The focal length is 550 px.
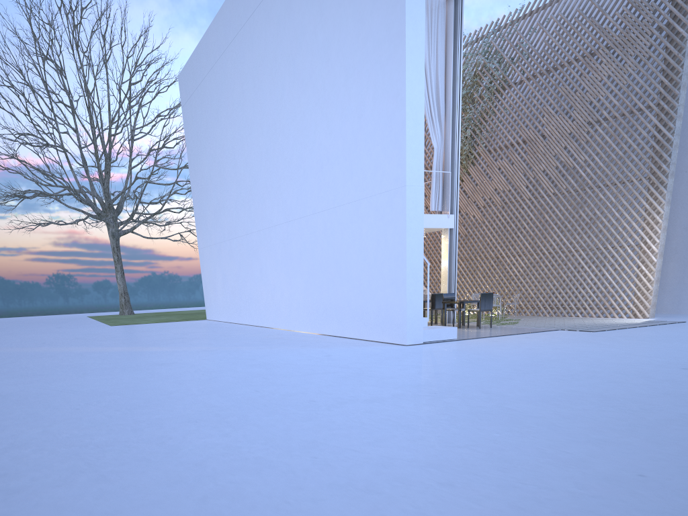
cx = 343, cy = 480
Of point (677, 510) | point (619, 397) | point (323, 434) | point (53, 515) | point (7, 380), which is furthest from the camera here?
point (7, 380)

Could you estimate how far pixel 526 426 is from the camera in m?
2.28

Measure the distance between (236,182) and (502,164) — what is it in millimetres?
4107

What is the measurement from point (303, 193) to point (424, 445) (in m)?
5.72

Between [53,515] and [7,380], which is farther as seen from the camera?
[7,380]

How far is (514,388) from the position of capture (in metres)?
3.08

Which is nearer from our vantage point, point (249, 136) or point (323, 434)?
point (323, 434)

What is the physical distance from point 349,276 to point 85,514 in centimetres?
514

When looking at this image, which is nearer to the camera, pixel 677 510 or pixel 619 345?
pixel 677 510

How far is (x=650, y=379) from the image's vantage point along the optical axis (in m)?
3.18

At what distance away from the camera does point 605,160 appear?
7282 mm

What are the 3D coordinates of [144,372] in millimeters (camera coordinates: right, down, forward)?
(-1563, -845, 4338)

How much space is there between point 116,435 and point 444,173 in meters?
6.53

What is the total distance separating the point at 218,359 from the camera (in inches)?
194

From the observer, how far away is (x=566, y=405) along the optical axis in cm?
263

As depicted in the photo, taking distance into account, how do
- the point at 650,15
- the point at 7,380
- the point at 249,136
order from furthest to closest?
the point at 249,136
the point at 650,15
the point at 7,380

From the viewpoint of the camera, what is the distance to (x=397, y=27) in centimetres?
459

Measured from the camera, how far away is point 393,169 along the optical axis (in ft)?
16.4

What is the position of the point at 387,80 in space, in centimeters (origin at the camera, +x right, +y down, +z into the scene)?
(38, -350, 484)

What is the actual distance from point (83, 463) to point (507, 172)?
8648 mm

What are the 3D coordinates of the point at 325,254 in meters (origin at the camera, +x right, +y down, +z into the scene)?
(-0.22, -2.64, 6.47)

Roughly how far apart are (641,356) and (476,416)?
2304mm

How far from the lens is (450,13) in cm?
660
